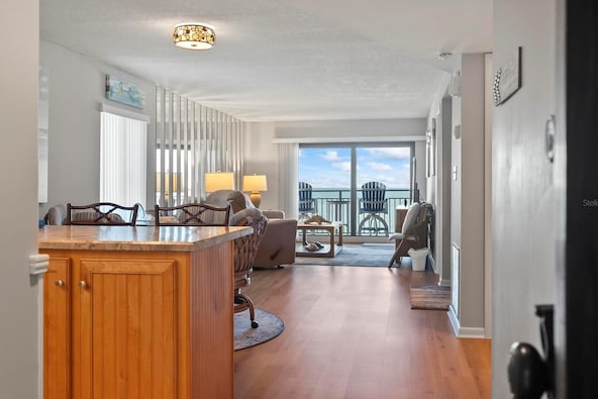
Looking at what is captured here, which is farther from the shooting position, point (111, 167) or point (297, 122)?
point (297, 122)

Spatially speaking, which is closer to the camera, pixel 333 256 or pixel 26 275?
pixel 26 275

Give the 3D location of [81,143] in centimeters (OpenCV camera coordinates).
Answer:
(-220, -56, 568)

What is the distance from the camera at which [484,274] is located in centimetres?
427

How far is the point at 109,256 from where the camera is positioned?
2210 millimetres

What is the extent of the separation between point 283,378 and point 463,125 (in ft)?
7.61

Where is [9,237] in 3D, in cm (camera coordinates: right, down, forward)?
(-73, 10, 141)

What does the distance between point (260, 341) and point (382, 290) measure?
2.38m

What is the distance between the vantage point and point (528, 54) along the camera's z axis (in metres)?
1.77

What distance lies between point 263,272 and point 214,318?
4854mm

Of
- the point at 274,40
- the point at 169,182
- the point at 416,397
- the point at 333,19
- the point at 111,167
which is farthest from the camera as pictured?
the point at 169,182

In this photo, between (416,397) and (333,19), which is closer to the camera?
(416,397)

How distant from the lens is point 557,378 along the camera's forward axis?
0.46 meters

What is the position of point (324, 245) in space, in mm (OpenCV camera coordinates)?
(493, 890, 10795)

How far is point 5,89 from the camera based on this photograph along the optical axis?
1.39 meters

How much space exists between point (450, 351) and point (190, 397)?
7.26ft

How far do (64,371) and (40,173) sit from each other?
3188 mm

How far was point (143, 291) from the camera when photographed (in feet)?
7.16

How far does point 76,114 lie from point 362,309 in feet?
11.0

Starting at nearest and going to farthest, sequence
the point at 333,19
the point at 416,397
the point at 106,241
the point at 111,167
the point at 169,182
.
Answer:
the point at 106,241, the point at 416,397, the point at 333,19, the point at 111,167, the point at 169,182

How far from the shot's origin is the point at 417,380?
126 inches

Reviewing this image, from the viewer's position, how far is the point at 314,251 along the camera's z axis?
9200 mm

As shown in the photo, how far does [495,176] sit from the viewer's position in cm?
245
